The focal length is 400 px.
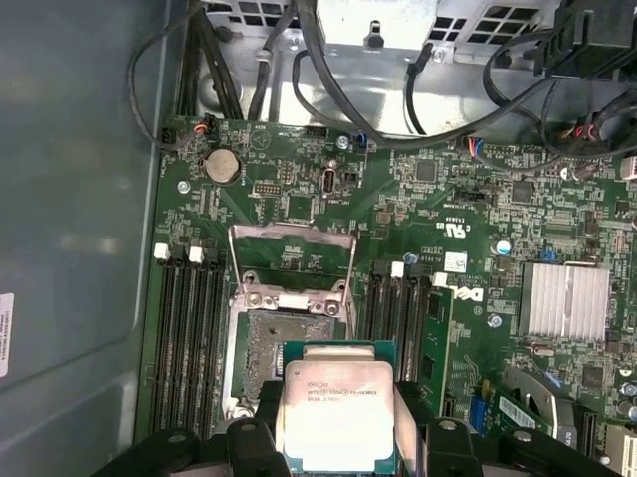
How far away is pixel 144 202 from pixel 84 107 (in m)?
0.074

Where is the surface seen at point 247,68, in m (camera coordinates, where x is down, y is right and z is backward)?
(-0.115, -0.045, -0.259)

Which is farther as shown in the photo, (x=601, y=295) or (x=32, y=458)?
(x=601, y=295)

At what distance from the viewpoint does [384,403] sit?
0.154 metres

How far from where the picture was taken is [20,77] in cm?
12.9

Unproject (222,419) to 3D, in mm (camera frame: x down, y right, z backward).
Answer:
(107, -57, -238)

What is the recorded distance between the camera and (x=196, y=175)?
9.53 inches

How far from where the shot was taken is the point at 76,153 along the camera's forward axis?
0.543 feet

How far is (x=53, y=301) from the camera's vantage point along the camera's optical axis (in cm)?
16.2

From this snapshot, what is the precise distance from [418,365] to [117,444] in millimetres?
185

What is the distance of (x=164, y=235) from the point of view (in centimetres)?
24.2

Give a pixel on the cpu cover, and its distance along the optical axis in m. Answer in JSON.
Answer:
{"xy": [295, 232], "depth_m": 0.239}

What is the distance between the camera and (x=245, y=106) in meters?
0.258

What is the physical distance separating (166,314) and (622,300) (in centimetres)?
27.3

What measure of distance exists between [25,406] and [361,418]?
131 mm

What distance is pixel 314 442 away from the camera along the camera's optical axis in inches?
6.03

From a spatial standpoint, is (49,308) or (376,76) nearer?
(49,308)

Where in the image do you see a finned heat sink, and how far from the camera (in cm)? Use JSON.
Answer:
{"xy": [565, 297], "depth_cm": 22.4}
